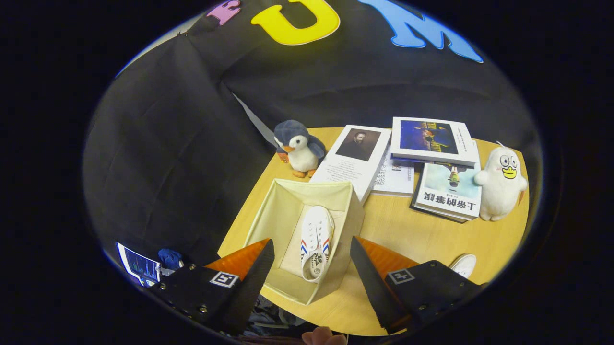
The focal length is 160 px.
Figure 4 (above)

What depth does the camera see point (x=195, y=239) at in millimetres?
812 millimeters

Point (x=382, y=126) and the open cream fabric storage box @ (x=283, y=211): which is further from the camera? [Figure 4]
Point (x=382, y=126)

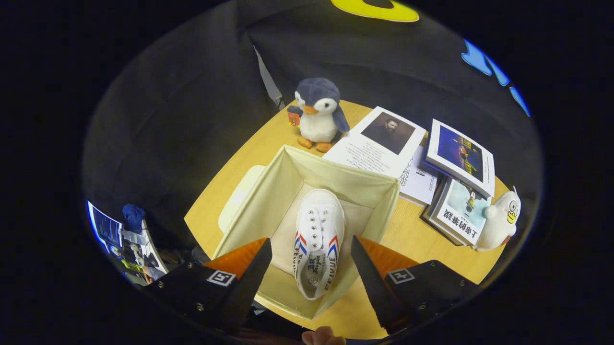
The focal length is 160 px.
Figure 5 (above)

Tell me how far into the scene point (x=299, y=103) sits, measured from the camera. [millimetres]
319 millimeters

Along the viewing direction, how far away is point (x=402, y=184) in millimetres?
328 millimeters

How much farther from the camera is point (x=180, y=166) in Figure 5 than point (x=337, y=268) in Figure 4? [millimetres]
429 millimeters

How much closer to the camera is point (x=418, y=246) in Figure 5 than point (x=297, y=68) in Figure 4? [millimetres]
231 millimeters

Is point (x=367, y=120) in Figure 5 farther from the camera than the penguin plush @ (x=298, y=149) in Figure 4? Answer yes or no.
No

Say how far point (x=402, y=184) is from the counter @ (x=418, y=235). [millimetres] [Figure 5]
151 millimeters

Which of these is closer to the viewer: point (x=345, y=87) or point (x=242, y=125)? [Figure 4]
Point (x=345, y=87)

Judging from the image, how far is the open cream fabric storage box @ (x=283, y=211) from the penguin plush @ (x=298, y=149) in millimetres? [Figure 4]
210 millimeters

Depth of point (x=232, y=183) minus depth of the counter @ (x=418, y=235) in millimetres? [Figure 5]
189 millimeters

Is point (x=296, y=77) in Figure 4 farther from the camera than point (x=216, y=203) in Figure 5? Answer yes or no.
Yes

